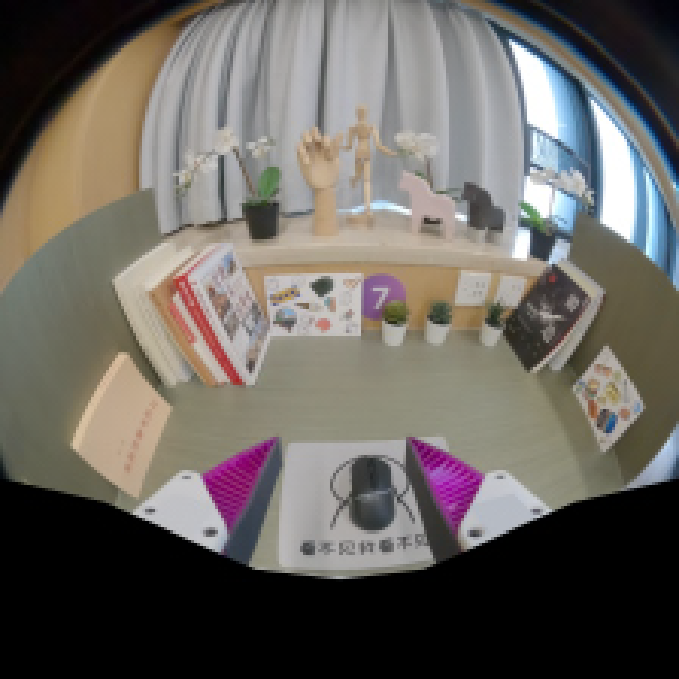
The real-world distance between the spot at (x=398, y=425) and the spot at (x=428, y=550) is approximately 22 cm.
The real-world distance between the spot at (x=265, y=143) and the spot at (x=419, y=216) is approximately 39 cm.
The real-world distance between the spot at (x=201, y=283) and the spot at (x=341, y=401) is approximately 31 cm.
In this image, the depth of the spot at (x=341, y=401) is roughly 46 cm.
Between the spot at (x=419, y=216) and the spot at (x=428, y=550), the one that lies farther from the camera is the spot at (x=419, y=216).
